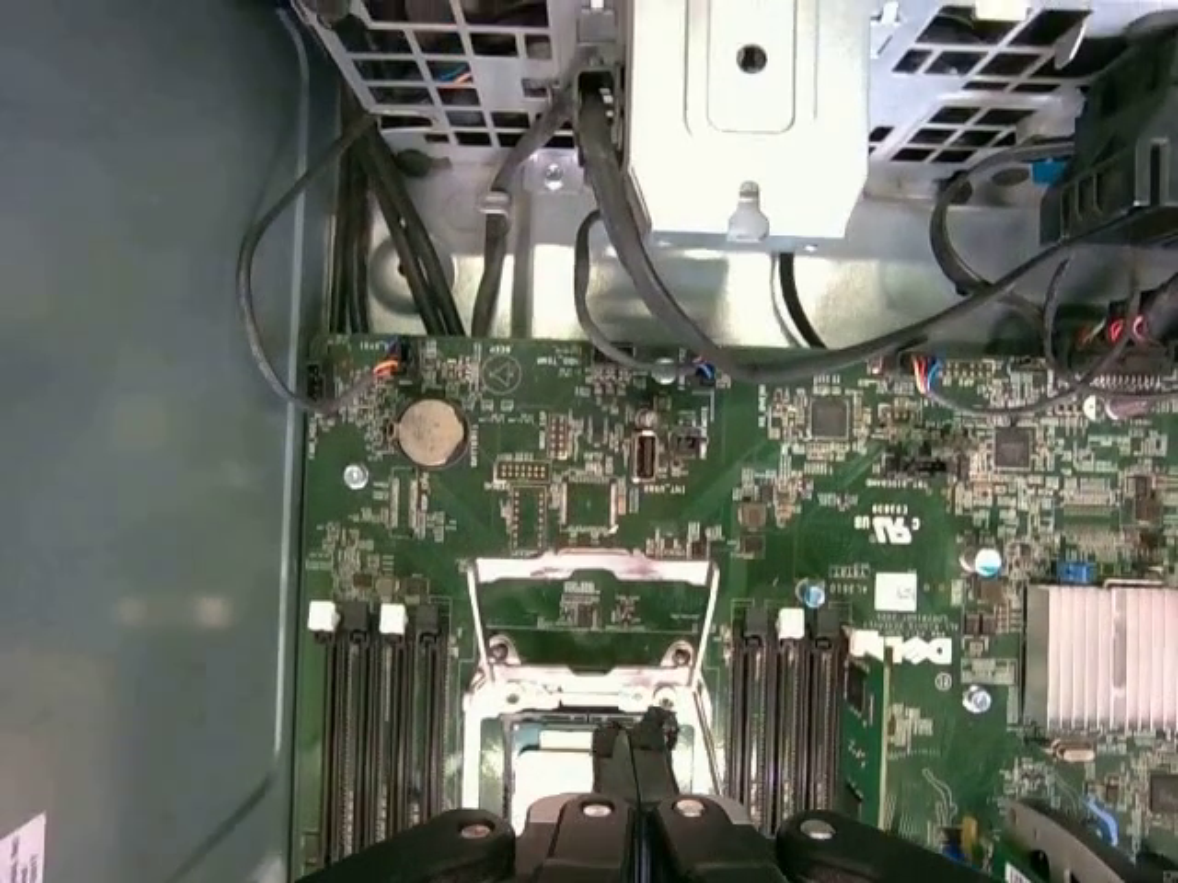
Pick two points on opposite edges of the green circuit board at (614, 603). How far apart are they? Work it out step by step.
Actual span ≈ 22.1 cm
Opposite edges: (302, 603), (1027, 603)
Span in the image = 1027 - 302 = 725 px
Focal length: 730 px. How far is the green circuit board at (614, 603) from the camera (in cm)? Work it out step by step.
Depth = focal length · actual span / span in the image = 730 · 22.1 / 725 = 22.3 cm
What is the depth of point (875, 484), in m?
0.23
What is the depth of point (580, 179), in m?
0.24
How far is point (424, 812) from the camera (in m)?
0.22
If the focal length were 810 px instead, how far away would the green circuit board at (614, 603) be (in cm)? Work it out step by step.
Depth = focal length · actual span / span in the image = 810 · 22.1 / 725 = 24.7 cm
